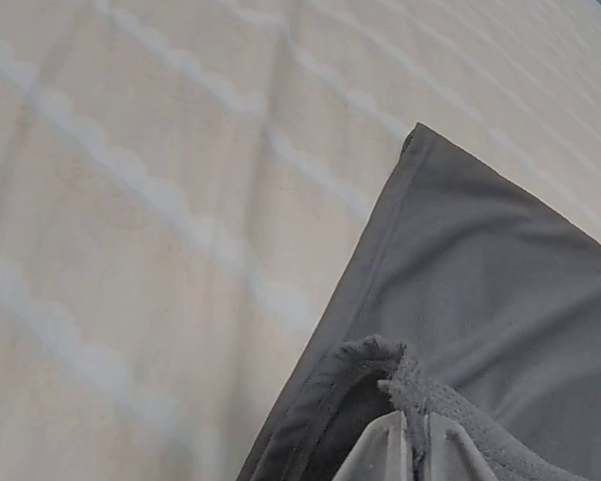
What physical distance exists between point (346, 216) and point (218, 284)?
3.24 inches

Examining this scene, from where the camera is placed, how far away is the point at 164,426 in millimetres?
154

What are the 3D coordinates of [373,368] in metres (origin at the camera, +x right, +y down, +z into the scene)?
(0.021, 0.039, 0.119)

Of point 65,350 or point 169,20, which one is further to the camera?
point 169,20

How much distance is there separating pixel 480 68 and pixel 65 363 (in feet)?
1.319

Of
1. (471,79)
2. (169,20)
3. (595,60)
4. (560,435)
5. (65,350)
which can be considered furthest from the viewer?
(595,60)

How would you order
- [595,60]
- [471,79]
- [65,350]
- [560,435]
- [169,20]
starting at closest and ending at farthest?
[65,350], [560,435], [169,20], [471,79], [595,60]

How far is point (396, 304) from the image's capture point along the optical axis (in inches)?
8.09

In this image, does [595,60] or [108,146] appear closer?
[108,146]

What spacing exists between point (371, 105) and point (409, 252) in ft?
0.384

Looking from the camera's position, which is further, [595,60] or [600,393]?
[595,60]

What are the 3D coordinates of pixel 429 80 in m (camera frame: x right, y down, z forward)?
(0.104, -0.136, 0.310)

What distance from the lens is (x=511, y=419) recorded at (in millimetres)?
189

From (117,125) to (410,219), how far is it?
0.565 feet

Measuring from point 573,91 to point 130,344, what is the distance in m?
0.543

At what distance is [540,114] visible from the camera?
35.5 centimetres

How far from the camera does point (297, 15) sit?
291 millimetres

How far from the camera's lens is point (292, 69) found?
264 millimetres

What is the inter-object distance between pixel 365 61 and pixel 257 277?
0.198 m

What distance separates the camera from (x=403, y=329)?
0.199 meters

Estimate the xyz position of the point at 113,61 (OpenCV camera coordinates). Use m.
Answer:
(-0.115, -0.102, 0.223)

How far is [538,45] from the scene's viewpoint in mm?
444

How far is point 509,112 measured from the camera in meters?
0.333
